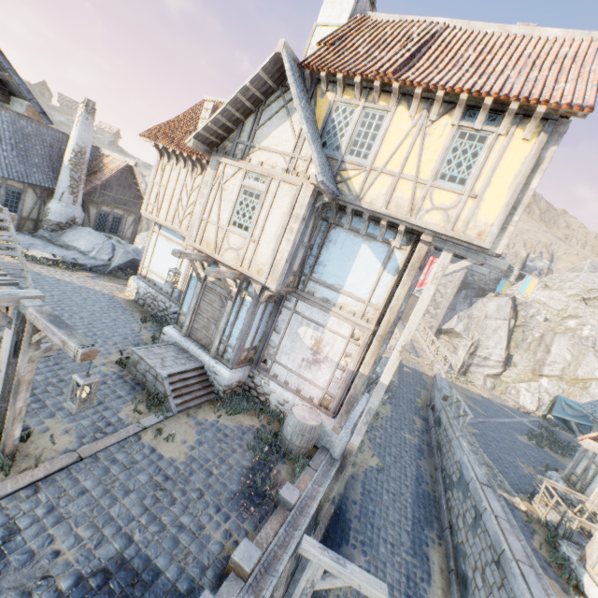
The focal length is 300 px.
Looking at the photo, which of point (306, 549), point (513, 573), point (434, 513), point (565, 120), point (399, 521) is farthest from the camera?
point (434, 513)

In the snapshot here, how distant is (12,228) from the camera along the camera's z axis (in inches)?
362

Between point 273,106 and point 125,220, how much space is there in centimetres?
1600

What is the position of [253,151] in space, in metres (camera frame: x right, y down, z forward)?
(-1.39, -4.50, 9.14)

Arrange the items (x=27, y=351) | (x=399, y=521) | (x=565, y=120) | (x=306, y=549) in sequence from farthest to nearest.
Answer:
1. (x=399, y=521)
2. (x=565, y=120)
3. (x=306, y=549)
4. (x=27, y=351)

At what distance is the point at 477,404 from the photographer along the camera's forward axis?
19.4 metres

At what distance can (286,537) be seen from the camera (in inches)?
238

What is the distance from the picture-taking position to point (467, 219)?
6.98 metres

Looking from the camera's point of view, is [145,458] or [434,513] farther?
[434,513]

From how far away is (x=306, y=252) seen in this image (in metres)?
8.97

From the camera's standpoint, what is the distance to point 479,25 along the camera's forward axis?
848 cm

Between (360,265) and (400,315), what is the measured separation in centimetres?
314

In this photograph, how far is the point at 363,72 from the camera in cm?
755

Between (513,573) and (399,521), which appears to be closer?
(513,573)

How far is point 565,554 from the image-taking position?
332 inches

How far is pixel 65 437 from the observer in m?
6.28

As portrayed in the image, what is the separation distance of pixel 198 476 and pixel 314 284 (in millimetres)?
5770

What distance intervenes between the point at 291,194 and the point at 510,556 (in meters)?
11.2

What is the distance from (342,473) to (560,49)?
12.6 m

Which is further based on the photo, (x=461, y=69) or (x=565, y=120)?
(x=461, y=69)

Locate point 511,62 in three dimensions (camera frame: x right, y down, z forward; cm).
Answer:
(534, -595, 751)

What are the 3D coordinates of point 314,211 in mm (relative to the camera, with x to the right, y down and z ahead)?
(429, -2433, 8328)

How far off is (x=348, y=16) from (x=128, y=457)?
14.0 m
